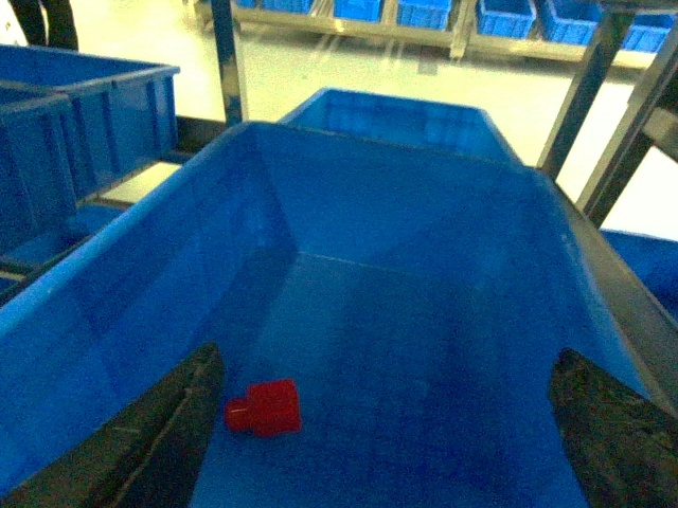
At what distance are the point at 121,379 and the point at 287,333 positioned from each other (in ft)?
0.58

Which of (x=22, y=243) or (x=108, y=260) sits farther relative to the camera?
(x=22, y=243)

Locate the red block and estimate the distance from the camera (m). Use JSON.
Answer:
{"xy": [266, 406], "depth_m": 0.342}

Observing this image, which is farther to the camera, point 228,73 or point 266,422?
point 228,73

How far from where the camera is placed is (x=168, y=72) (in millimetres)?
817

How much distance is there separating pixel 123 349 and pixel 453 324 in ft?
1.08

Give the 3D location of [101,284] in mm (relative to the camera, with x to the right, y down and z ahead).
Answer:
(-146, 11, 258)

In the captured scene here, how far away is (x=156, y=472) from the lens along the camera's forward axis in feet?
0.23

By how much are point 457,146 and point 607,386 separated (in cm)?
82.3

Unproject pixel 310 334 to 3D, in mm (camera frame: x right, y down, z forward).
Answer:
(-34, 73, 447)

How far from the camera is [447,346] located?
17.62 inches

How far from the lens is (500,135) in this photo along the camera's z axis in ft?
2.17

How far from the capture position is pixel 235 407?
13.83 inches

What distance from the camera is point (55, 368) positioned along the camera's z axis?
0.23 meters

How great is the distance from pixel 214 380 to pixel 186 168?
298 mm

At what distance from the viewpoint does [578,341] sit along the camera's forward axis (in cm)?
27.0

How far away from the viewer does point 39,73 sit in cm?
84.5

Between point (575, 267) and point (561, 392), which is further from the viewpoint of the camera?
point (575, 267)
